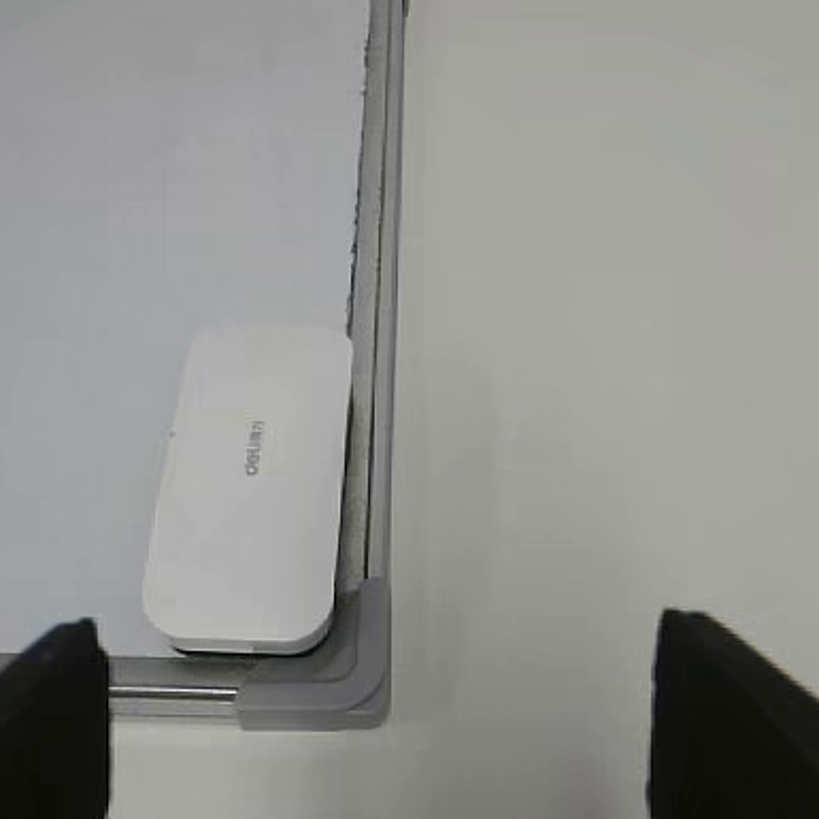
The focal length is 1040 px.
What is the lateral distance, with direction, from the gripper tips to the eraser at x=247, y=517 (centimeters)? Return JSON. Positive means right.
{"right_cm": -3.8}
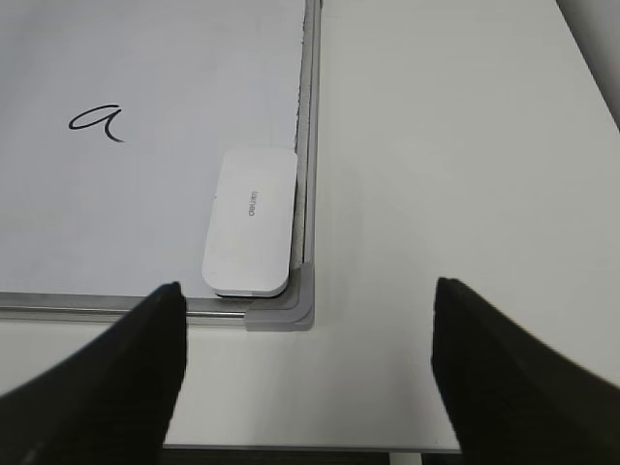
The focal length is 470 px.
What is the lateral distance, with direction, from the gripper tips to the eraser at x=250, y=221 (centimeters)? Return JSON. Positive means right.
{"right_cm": -4.0}
